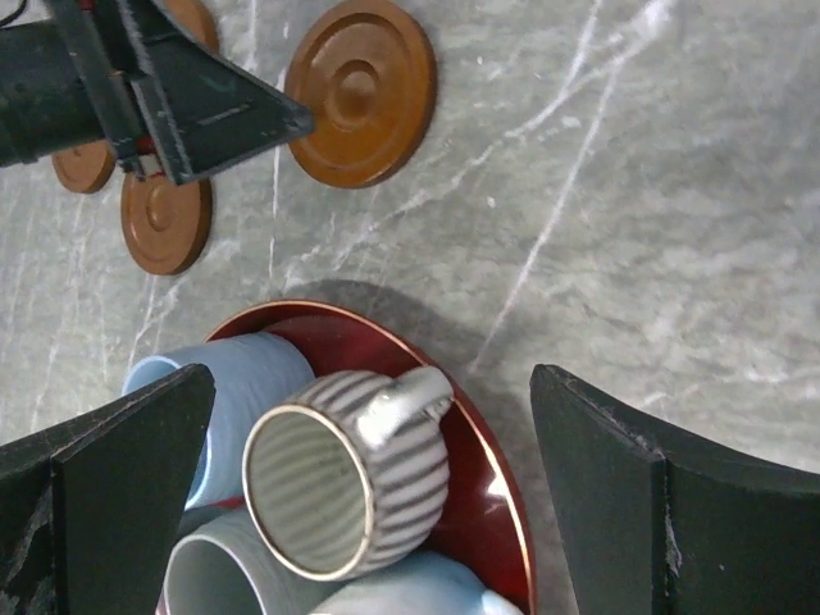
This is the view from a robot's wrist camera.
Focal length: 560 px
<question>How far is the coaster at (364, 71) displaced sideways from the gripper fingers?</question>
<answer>1.1 cm to the left to line up with the coaster at (364, 71).</answer>
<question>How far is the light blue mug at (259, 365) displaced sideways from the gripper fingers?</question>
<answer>7.4 cm to the left to line up with the light blue mug at (259, 365).</answer>
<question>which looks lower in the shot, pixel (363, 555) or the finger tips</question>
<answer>Pixel (363, 555) is lower in the shot.</answer>
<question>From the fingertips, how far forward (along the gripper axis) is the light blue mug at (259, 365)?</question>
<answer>Approx. 10.4 cm.</answer>
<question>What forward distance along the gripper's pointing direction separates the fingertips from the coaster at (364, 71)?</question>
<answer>The coaster at (364, 71) is 23.3 cm ahead.</answer>
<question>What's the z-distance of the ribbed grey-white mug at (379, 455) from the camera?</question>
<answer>Around 24.8 cm.</answer>
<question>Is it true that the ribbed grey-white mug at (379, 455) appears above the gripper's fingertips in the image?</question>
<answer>No.</answer>
